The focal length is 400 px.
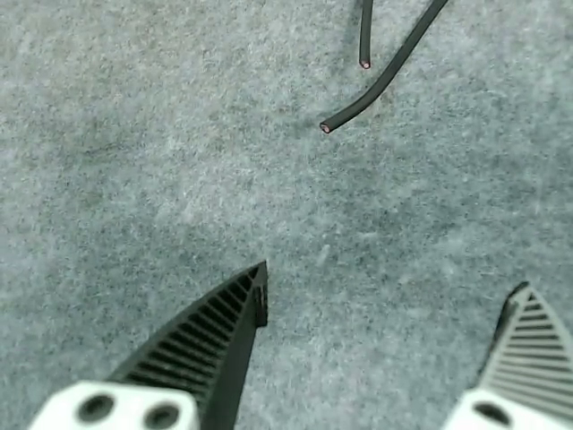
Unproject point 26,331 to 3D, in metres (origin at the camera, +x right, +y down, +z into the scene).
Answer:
(-0.123, 0.055, 0.192)

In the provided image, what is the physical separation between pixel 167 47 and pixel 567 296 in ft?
0.705

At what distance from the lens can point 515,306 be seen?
10.1 centimetres

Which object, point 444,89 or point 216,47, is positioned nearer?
point 444,89

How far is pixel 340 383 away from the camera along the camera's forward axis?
16.1 cm

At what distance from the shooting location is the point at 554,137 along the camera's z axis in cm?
16.6

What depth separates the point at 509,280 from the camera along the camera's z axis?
0.157 m

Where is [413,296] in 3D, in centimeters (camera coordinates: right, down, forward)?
(5.1, 3.2, 16.3)

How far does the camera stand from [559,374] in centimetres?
8.1

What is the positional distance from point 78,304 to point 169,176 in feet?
0.240

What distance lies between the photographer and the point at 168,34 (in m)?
0.216

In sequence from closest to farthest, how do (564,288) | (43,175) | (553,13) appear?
(564,288), (553,13), (43,175)

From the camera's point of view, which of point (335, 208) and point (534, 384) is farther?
point (335, 208)

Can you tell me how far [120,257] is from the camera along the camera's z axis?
0.629 ft

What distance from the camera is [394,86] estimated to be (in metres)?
0.184

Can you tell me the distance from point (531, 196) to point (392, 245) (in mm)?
58

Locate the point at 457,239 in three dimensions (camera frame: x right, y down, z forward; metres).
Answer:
(0.069, 0.010, 0.164)

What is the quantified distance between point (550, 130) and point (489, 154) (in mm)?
26

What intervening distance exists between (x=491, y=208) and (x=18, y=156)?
0.234m

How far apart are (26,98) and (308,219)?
174 mm

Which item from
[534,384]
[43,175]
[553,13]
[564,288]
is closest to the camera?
[534,384]

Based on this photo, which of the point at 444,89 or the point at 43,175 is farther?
the point at 43,175

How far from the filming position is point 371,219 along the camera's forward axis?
0.173m
